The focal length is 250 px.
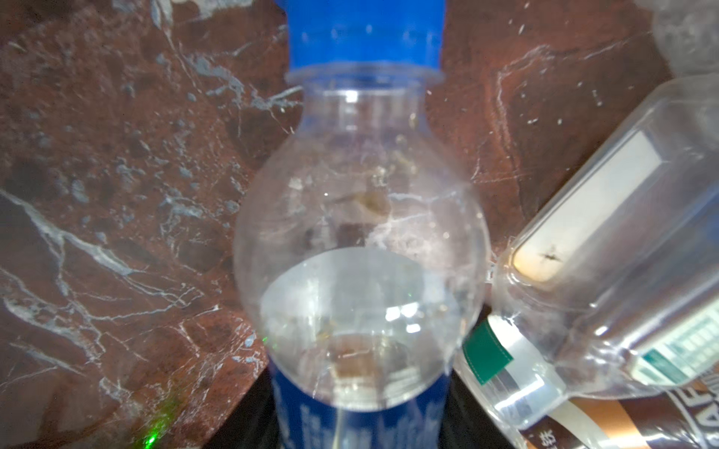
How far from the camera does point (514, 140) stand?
115 mm

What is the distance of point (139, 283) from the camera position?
0.12 m

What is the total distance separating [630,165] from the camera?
96 mm

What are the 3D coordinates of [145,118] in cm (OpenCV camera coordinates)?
(-8.3, -3.9, 9.8)

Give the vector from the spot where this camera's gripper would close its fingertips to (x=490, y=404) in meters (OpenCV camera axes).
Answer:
(0.059, 0.023, 0.016)

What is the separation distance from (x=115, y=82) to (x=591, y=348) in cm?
19.2

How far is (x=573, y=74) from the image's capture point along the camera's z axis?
0.11m

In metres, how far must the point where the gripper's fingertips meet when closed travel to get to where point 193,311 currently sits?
0.09

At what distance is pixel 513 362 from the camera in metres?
0.10

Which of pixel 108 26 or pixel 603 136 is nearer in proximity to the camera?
pixel 108 26

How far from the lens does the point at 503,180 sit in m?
0.12

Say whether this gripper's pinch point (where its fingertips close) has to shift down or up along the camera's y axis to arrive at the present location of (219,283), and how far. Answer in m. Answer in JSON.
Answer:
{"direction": "up", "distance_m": 0.024}

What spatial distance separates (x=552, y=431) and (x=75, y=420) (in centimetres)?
24.9

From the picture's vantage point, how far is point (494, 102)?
4.31 inches

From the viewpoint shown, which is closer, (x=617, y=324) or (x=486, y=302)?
(x=617, y=324)

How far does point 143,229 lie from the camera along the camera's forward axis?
0.362 ft

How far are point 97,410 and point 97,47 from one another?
0.17 m

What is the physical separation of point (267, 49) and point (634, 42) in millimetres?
154

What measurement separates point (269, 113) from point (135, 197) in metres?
0.07

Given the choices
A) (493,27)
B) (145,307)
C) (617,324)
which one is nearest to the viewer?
(617,324)

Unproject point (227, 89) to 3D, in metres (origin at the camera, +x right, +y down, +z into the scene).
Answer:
(-0.051, -0.049, 0.098)

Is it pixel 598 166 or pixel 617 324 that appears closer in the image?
pixel 617 324

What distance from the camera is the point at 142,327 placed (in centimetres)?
12.4

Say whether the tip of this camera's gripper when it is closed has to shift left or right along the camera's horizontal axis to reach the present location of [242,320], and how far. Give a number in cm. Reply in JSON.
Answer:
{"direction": "left", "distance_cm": 5.8}

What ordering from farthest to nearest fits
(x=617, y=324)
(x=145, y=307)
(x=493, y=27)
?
(x=145, y=307), (x=493, y=27), (x=617, y=324)

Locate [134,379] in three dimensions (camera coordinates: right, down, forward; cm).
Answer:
(-11.7, 7.7, 13.2)
